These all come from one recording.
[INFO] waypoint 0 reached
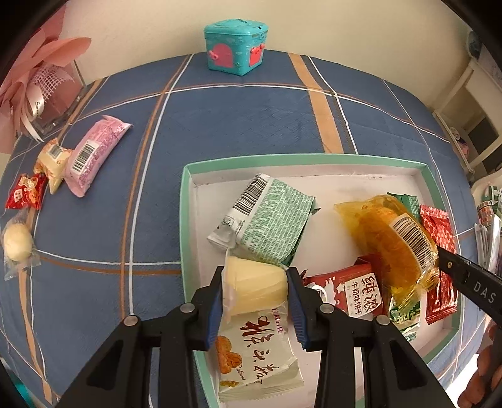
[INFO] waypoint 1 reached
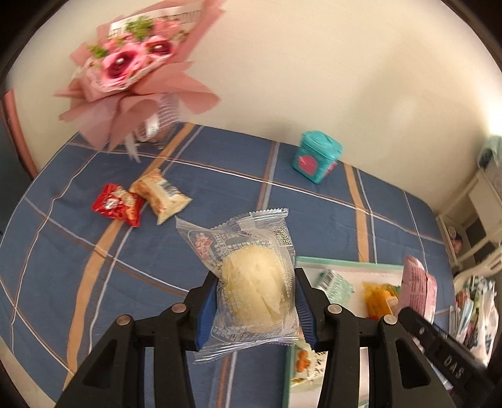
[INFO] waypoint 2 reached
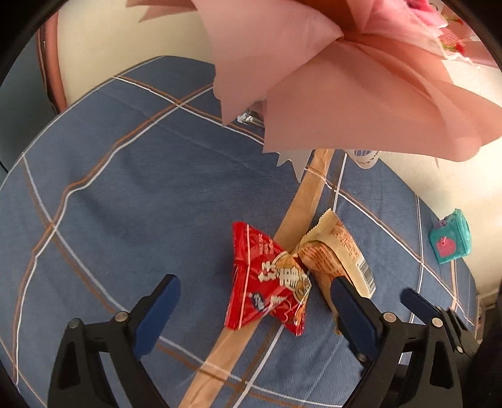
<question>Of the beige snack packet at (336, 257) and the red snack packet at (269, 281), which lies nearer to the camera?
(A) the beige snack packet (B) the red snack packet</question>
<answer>B</answer>
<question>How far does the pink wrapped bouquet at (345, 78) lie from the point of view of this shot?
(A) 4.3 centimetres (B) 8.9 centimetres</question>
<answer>B</answer>
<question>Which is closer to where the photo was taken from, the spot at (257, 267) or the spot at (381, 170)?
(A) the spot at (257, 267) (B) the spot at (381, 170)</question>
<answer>A</answer>
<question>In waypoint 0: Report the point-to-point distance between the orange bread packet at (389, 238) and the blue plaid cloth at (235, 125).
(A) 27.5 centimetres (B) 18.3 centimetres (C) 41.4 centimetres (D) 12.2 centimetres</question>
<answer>B</answer>
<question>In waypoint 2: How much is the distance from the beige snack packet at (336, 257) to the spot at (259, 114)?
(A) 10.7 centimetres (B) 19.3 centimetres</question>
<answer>B</answer>
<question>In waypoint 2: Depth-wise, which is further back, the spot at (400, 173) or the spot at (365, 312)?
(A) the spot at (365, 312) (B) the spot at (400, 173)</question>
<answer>B</answer>
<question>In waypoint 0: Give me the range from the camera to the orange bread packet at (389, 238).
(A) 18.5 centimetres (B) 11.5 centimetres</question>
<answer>B</answer>
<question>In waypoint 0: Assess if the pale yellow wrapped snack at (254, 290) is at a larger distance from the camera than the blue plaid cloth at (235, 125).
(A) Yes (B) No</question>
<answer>B</answer>
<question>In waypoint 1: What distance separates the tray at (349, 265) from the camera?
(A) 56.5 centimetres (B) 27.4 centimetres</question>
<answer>B</answer>
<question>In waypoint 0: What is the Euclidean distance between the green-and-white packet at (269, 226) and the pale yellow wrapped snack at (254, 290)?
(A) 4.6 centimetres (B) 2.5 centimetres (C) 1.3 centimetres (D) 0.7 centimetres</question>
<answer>A</answer>
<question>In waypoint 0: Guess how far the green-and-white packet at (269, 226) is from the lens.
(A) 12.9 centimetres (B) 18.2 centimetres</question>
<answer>A</answer>
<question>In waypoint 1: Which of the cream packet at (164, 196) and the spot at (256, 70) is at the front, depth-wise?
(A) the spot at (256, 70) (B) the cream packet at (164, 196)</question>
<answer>B</answer>
